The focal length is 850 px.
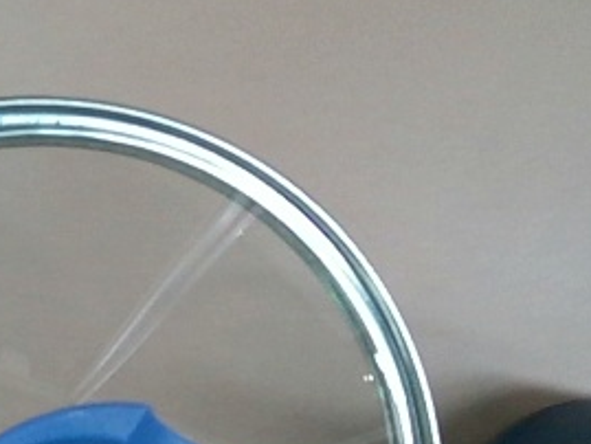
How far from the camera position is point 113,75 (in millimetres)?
410

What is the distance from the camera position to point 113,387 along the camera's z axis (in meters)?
0.402

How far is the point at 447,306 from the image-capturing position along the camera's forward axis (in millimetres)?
441

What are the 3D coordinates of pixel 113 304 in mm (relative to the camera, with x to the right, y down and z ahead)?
(-88, 40, 402)

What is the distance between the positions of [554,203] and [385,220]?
8.9 cm

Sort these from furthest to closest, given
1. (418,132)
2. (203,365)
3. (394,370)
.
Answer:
(418,132) > (203,365) > (394,370)

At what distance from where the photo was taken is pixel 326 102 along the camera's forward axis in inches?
16.97

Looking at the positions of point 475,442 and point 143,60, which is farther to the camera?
point 475,442

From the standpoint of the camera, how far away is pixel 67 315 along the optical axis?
39.8cm

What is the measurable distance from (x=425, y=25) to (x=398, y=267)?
12.0 centimetres

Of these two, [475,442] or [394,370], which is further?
[475,442]

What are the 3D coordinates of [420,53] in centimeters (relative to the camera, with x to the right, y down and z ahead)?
(6.0, -8.2, 44.2)

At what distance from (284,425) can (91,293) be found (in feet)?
0.378

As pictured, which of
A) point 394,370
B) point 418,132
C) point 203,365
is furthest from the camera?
point 418,132

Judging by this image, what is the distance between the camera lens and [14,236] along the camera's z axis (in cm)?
39.1

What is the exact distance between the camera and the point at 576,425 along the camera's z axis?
0.406 meters

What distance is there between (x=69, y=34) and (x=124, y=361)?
0.522 ft

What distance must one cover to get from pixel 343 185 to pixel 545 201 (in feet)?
0.345

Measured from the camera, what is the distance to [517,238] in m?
0.450

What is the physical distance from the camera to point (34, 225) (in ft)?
1.292

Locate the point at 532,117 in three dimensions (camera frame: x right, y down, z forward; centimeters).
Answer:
(11.8, -5.1, 45.3)

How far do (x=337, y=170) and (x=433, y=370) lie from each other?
0.369 feet
